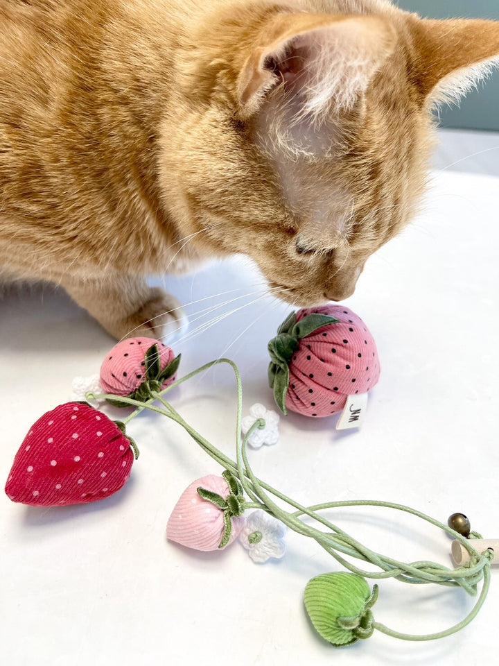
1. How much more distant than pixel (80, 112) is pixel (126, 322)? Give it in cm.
Just about 9.8cm.
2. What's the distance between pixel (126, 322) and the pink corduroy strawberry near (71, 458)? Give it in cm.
About 12.9cm, straight-line.
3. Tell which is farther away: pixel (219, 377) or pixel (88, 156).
Pixel (219, 377), by depth.
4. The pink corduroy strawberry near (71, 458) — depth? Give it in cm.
Depth: 36.9cm.
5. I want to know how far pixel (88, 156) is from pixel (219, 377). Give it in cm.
Around 14.7cm.
